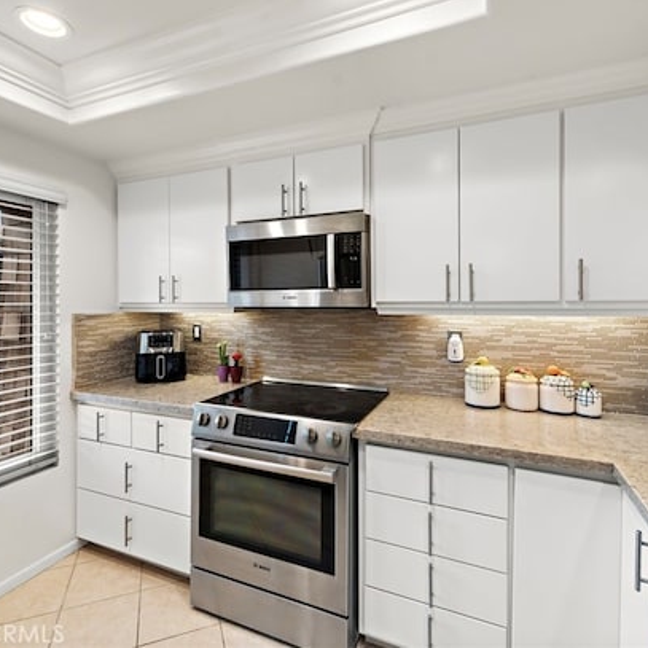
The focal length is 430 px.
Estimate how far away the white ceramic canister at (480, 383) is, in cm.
197.9
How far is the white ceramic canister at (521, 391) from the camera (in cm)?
192.5
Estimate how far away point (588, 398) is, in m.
1.82
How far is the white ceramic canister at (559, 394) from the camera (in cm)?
186.0
